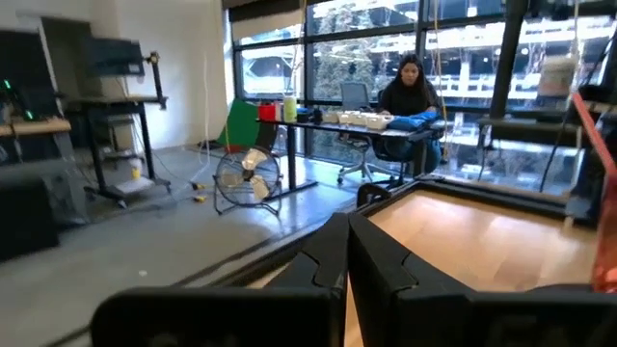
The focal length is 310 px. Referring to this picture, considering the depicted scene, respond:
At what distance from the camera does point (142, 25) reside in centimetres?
402.5

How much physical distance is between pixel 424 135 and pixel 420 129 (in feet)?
0.20

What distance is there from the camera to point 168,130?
178.56 inches

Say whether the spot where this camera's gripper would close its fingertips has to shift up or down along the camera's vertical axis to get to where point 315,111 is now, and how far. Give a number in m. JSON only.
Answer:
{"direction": "up", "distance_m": 0.588}

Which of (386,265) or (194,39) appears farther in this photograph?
(194,39)

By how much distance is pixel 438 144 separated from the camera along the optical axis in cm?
239.7

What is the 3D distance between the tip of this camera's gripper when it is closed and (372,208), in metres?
0.56

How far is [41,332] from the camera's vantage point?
1.38 meters

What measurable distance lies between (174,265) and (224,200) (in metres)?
1.02

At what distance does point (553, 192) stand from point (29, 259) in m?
2.70

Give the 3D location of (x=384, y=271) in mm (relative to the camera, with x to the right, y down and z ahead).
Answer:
(15, 20, 65)

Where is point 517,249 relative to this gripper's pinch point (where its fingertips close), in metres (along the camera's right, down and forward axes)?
(0.331, 0.101, 0.402)

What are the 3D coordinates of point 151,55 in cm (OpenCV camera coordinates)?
(-143.1, -108.6, 277.5)

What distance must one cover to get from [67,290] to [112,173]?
2.04m

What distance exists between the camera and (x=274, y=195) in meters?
2.83

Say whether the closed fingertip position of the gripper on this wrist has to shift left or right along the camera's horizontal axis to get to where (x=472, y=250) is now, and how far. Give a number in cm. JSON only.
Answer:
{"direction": "right", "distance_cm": 25.5}

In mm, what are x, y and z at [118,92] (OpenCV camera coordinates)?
(-2166, -946, 3463)

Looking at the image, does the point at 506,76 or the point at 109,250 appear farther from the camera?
the point at 109,250

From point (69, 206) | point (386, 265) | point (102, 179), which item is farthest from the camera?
point (102, 179)

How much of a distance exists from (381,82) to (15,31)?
321.7cm

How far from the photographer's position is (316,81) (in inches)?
165.86

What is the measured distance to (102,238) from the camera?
222.2cm

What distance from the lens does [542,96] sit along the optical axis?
1231 mm

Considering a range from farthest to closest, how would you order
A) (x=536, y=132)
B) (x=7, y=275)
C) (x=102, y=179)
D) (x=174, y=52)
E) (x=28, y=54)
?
1. (x=174, y=52)
2. (x=102, y=179)
3. (x=28, y=54)
4. (x=7, y=275)
5. (x=536, y=132)

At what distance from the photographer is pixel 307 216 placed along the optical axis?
259.6 centimetres

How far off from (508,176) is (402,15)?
200.1 cm
